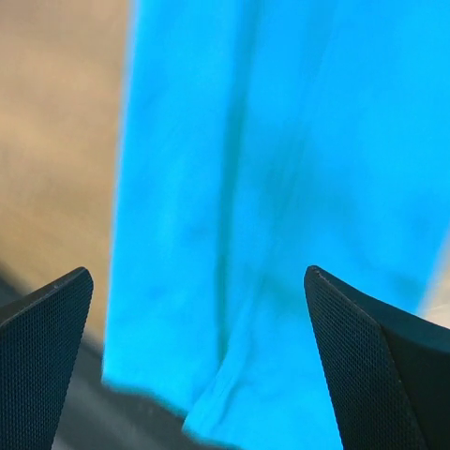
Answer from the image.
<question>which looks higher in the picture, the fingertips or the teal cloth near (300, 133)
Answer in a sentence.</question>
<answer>The teal cloth near (300, 133) is higher in the picture.</answer>
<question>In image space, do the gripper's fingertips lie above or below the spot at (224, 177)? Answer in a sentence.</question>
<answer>The gripper's fingertips appear below the spot at (224, 177) in the picture.</answer>
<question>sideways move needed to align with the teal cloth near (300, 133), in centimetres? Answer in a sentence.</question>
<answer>Centering the tool tip on the teal cloth near (300, 133) calls for a sideways translation of 6.3 centimeters to the right.</answer>
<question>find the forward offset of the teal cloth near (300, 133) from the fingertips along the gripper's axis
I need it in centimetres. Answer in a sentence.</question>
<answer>For the fingertips to be even with the teal cloth near (300, 133), the arm must advance 11.2 centimeters.</answer>
